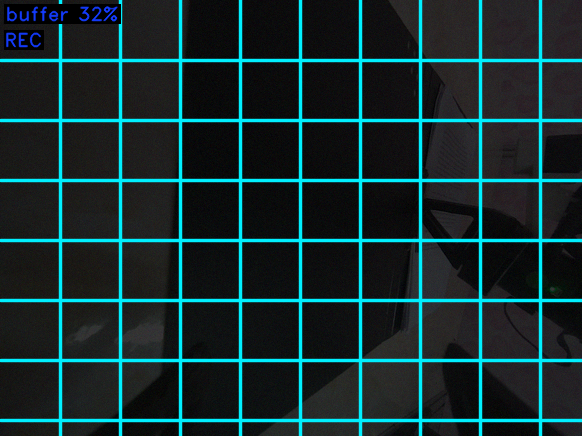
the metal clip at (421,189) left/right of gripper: right
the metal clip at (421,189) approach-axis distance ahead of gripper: 8.8 inches
